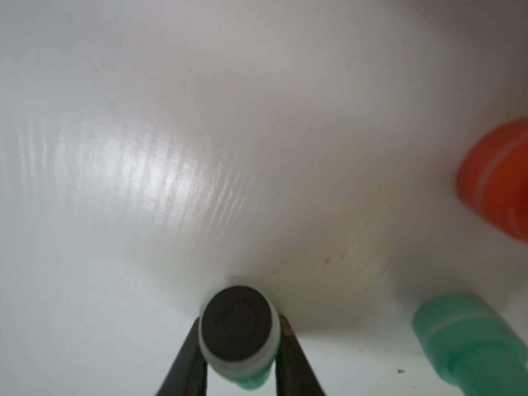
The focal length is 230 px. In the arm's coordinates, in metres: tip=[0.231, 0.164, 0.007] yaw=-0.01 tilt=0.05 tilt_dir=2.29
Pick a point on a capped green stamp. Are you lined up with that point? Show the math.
Capped green stamp: at (473, 342)
Spot straight below the gripper: (242, 326)
Offset right in the image ≈ 0.073 m
Offset up in the image ≈ 0.019 m, ignoring height (the point only appears below the landing spot because of the viewpoint)
Image right, in the arm's axes = (cos(yaw), sin(yaw)) = (cos(-0.01), sin(-0.01)) = (1.000, -0.010)
Image up, in the arm's axes = (-sin(yaw), cos(yaw)) = (0.010, 1.000)
Move = offset right × image right + offset up × image up = 0.073 × (1.000, -0.010) + 0.019 × (0.010, 1.000) = (0.073, 0.018) m
Goal = tip + move = (0.231, 0.164) + (0.073, 0.018) = (0.304, 0.182) m
Length of the move = √(0.073² + 0.018²) = 0.075 m
Lined up (within 0.02 m)? 0.075 ≥ 0.02, so no
